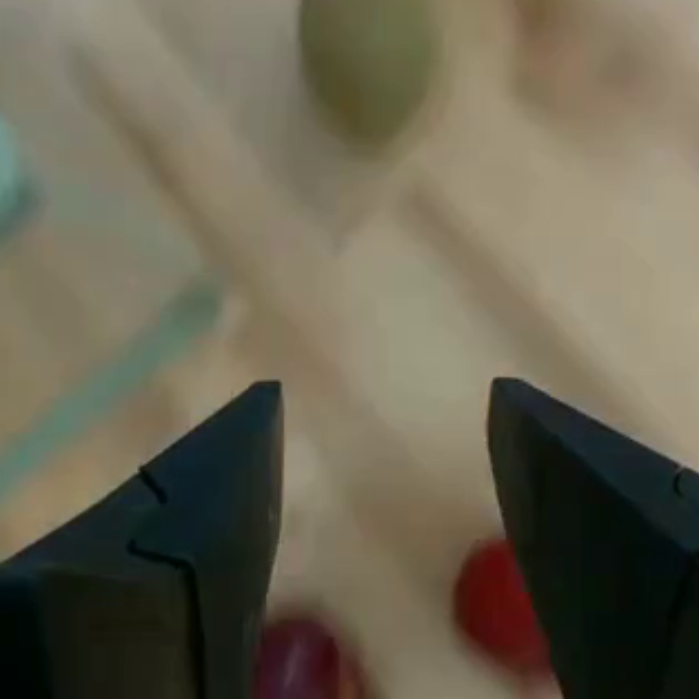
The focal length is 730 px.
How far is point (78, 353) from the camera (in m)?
0.296
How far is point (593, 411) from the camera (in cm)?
25.4
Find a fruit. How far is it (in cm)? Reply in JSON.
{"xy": [365, 14], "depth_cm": 25.1}
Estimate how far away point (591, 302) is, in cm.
26.2
